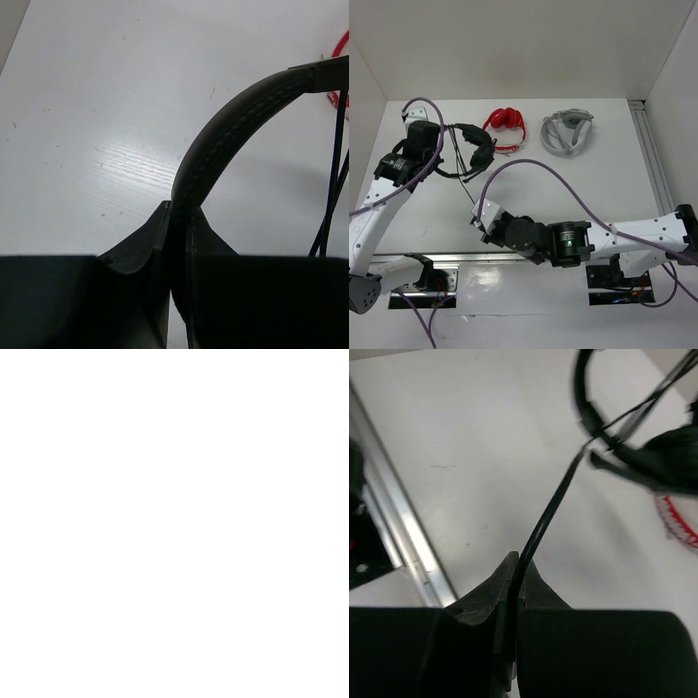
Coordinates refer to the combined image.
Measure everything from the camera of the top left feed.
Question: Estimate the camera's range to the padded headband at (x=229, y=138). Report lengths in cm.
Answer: about 10.1 cm

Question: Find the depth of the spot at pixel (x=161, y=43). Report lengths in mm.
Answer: about 414 mm

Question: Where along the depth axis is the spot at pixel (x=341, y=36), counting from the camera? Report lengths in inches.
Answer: about 15.4 in

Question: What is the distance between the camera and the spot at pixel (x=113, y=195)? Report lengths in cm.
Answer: about 40.0 cm

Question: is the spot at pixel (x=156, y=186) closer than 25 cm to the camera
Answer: no

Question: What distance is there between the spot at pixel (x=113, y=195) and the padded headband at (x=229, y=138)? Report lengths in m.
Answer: about 0.319 m

